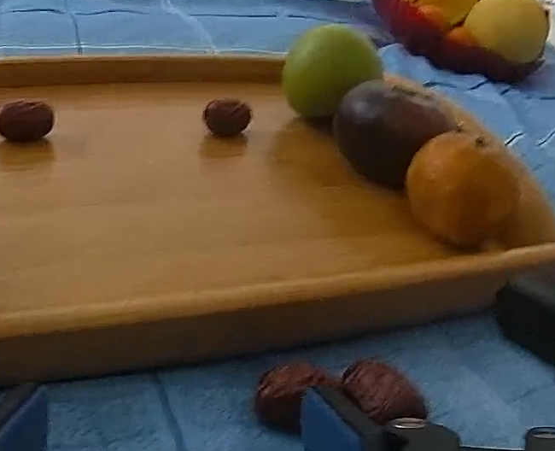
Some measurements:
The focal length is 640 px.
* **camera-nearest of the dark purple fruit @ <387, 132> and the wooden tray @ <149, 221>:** the wooden tray
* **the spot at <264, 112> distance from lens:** 382 mm
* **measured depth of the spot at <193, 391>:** 189 mm
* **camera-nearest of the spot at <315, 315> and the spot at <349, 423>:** the spot at <349, 423>
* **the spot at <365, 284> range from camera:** 216 mm
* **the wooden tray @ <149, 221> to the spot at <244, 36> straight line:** 336 mm
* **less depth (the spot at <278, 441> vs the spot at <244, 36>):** the spot at <278, 441>
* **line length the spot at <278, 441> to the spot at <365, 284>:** 64 mm
